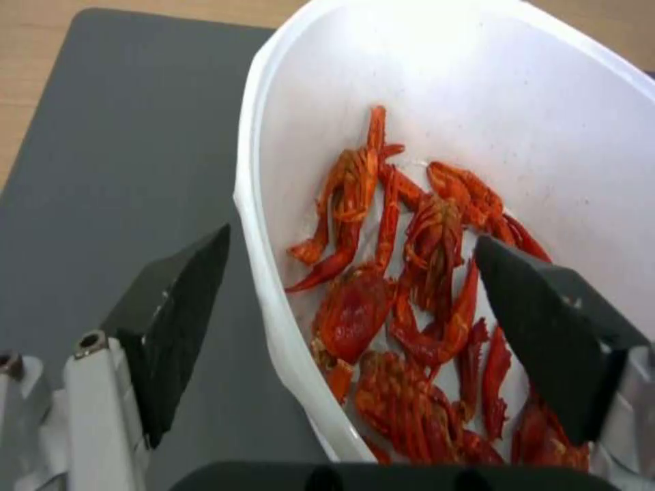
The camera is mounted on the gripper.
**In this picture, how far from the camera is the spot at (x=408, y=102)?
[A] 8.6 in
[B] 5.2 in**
A

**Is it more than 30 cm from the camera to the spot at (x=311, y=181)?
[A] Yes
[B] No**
B

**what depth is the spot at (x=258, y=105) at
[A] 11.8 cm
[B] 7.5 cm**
A

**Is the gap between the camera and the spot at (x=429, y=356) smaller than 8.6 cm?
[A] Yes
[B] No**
B

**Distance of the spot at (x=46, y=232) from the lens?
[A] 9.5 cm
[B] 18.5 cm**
B

